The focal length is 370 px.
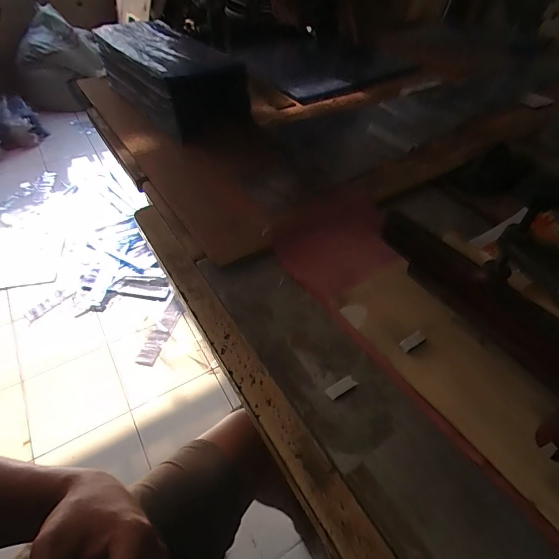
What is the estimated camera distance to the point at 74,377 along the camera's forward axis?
138.5cm

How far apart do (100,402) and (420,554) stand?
51.56 inches

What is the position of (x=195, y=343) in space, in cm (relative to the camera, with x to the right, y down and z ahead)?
(-32.9, 25.2, 145.9)

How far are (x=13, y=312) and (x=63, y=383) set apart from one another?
0.516m

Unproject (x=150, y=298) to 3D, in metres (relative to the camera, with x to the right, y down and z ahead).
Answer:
(-0.555, 0.083, 1.593)

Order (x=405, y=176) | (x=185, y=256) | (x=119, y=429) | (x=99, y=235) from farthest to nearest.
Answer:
(x=99, y=235) → (x=119, y=429) → (x=405, y=176) → (x=185, y=256)

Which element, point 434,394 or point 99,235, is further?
point 99,235

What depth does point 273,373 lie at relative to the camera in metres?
0.382

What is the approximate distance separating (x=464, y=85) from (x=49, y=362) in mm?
1802

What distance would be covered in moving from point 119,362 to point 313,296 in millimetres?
1196

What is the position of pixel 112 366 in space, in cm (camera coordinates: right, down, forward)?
(-62.9, 32.7, 139.8)

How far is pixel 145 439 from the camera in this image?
1265 millimetres

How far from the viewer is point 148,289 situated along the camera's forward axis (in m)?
1.613

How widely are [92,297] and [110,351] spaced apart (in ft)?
1.039

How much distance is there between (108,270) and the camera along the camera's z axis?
1.697 m

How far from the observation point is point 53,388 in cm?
136.4

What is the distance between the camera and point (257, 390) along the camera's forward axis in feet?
1.222

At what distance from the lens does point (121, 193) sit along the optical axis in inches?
89.98

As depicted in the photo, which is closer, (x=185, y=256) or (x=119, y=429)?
(x=185, y=256)

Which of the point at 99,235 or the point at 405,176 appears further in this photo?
the point at 99,235

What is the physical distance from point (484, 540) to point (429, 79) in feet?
3.031

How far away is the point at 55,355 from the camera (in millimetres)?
1577

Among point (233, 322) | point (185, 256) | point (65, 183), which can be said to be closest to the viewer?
point (233, 322)
